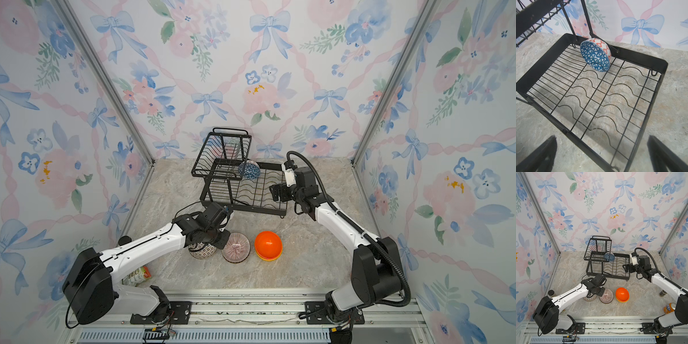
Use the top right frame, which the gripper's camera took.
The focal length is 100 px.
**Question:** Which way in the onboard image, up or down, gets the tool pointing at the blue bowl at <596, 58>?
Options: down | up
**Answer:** up

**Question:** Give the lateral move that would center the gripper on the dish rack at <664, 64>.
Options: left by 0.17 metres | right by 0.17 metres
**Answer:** right by 0.17 metres

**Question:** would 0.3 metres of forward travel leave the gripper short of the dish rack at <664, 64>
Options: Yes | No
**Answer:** No

